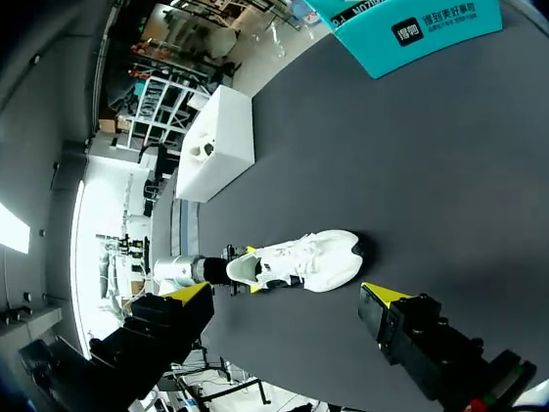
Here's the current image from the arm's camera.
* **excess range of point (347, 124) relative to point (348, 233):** 6.9 centimetres.
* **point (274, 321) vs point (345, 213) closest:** Point (345, 213).
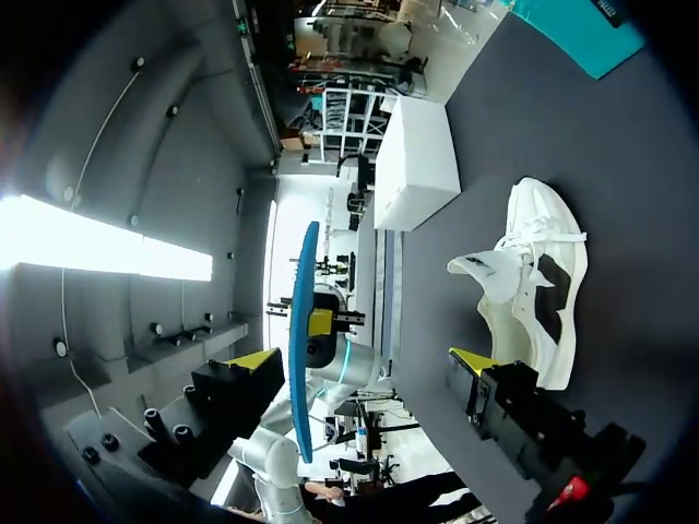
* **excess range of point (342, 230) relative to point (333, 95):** 161.3 centimetres.
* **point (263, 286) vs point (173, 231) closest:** Point (173, 231).
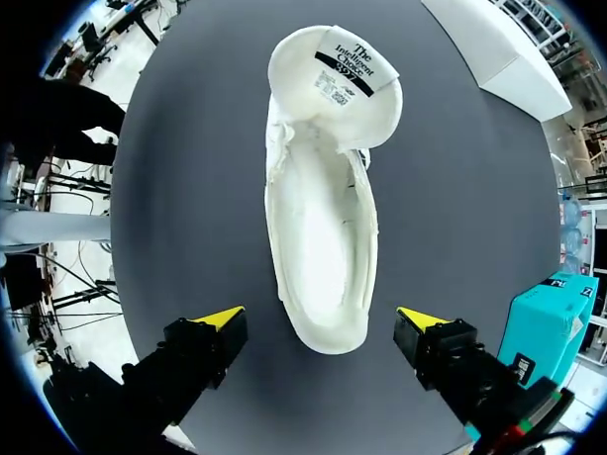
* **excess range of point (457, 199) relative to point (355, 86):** 13.3 centimetres.
